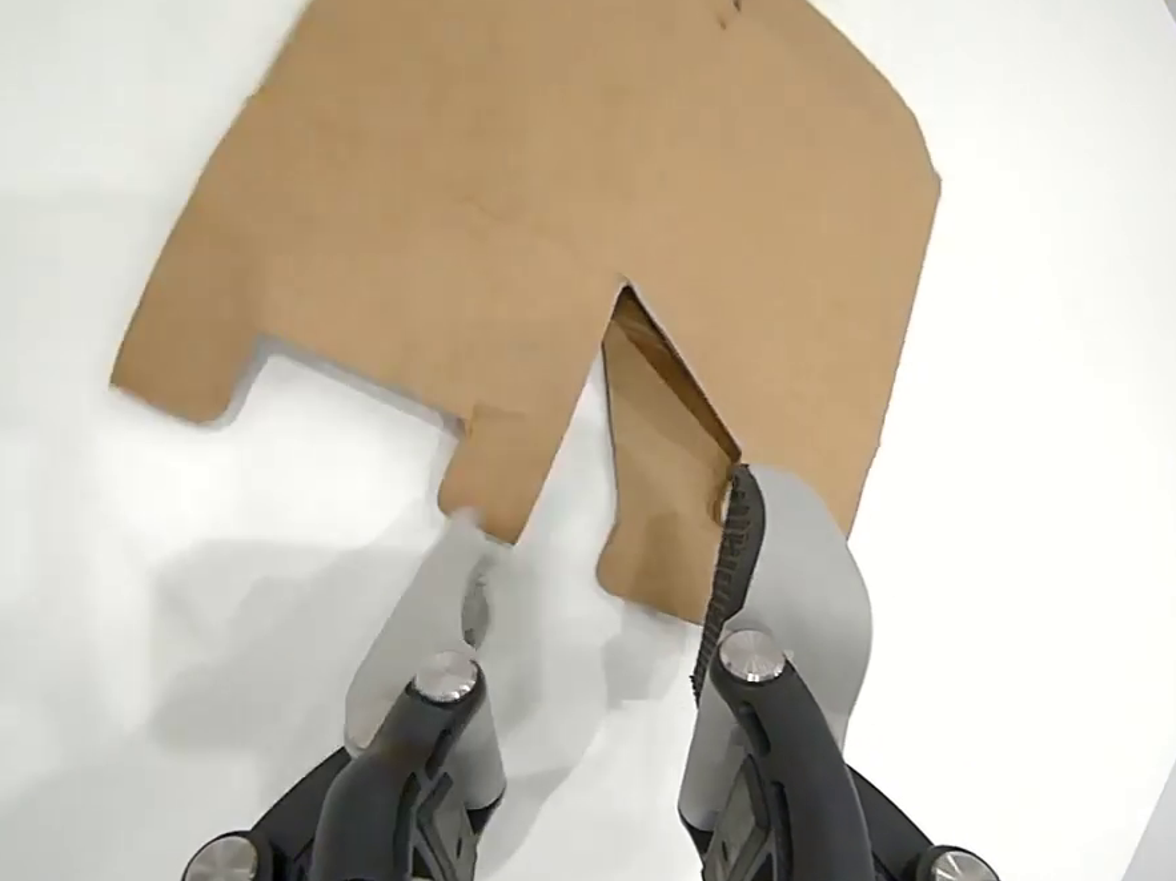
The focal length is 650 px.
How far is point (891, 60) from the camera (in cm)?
21.0
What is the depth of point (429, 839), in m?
0.07
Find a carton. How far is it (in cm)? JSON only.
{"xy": [550, 161], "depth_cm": 15.0}
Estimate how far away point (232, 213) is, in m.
0.12
